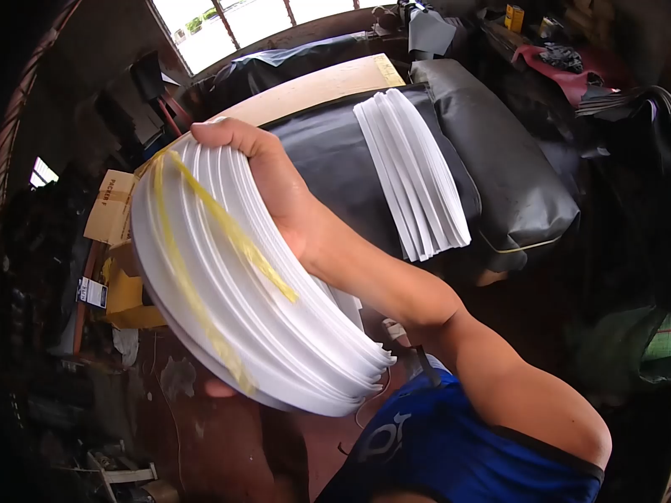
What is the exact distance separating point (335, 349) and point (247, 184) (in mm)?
147

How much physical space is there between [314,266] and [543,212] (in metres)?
0.725

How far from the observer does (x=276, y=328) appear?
17.0 cm

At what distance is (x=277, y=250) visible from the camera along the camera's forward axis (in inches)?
6.46

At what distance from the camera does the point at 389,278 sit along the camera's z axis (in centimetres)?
24.7

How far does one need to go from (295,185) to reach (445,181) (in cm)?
57.3

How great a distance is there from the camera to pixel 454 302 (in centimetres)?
28.7

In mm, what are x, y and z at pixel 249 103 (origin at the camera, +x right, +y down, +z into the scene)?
(-546, -869, 1299)

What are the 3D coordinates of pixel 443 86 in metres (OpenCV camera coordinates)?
(0.431, -0.708, 0.860)

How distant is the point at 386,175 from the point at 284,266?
1.995ft

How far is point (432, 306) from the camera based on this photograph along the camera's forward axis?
27.3cm

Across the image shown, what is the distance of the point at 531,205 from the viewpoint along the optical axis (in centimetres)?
57.1

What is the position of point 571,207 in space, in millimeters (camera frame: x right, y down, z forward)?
(735, -145, 548)

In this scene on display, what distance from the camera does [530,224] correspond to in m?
0.570

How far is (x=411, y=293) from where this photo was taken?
0.262 metres

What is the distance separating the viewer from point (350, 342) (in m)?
0.219
